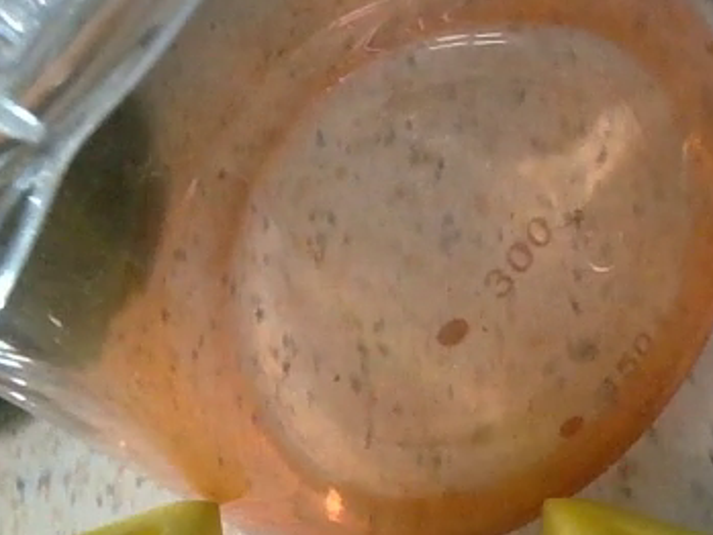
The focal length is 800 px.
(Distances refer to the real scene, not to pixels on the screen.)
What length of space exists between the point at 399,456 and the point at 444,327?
0.062 ft

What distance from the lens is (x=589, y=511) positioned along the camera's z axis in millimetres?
85

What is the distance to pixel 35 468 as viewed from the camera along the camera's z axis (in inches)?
6.67

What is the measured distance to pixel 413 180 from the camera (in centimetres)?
12.3

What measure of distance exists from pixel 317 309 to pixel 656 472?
0.173ft

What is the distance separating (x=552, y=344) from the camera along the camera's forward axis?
108 mm

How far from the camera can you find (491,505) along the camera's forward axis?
4.27 inches

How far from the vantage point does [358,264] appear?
0.12 meters

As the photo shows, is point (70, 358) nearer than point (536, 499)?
No

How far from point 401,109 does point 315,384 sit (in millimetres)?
46

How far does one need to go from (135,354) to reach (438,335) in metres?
0.05

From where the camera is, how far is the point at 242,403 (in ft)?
0.40

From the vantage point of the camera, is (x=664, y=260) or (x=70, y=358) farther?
(x=70, y=358)

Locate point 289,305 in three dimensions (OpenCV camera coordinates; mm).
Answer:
(-10, 6, 124)

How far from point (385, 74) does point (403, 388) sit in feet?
0.17

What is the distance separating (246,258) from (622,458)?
0.06m

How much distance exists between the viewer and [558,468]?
106 mm

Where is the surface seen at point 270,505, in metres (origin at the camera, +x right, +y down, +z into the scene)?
(-0.013, 0.035, 0.119)

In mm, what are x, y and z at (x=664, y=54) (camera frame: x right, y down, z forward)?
(45, -31, 115)

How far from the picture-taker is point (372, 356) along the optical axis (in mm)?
117

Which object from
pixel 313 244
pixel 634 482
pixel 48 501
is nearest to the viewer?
pixel 634 482

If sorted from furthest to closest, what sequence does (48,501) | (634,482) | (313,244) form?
(48,501), (313,244), (634,482)
